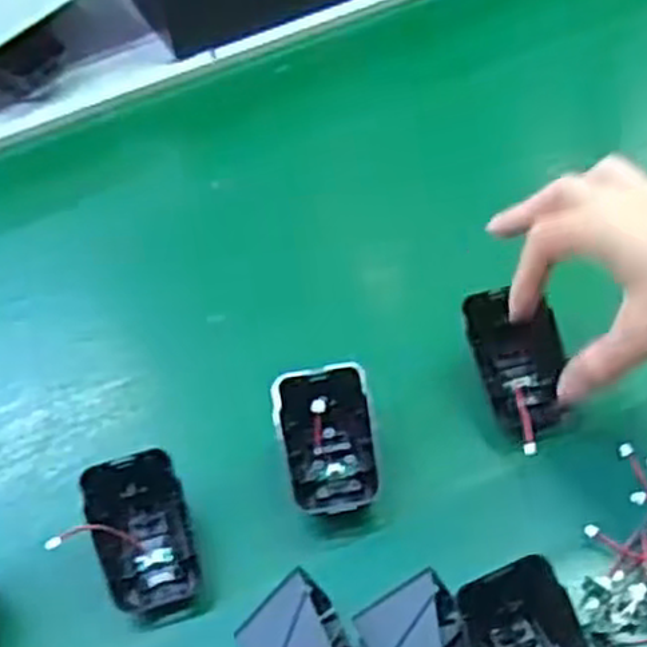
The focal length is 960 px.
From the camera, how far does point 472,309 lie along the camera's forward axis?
48.6 centimetres

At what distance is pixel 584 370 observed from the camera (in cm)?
41.6

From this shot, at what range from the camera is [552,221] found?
0.43 meters

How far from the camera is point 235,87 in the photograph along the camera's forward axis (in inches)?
28.85

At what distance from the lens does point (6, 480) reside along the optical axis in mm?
502

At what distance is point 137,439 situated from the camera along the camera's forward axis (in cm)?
51.5

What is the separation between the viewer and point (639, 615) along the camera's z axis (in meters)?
0.39

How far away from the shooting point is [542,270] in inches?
17.24

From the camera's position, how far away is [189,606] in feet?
1.44

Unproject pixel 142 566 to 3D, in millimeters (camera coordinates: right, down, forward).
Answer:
(-82, 112, 435)
